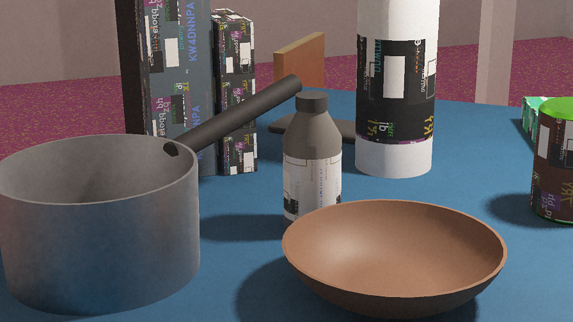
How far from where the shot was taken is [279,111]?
114.7 centimetres

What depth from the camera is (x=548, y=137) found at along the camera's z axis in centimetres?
75.5

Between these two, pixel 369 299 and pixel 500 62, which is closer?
pixel 369 299

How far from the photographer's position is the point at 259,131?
106.1cm

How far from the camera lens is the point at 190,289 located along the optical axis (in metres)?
0.663

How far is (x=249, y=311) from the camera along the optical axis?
24.71 inches

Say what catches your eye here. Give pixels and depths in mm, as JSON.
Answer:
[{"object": "pot", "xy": [114, 234], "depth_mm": 605}, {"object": "bowl", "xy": [394, 256], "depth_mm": 700}, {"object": "bottle", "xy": [311, 158], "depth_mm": 723}]

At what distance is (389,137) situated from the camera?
0.878m

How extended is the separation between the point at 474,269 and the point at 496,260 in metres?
0.027

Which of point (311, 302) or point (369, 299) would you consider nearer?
point (369, 299)

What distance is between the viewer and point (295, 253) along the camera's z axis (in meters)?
0.655

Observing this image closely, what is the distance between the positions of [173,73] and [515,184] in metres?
0.387

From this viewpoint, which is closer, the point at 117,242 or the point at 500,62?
the point at 117,242

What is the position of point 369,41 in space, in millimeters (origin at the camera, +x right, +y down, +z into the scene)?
(89, -127, 855)

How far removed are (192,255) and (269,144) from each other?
0.356 metres

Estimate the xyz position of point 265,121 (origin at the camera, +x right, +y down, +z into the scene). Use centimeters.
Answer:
(-2.9, -5.5, 110.4)

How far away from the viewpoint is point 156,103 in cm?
86.0

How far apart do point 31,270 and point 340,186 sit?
0.288m
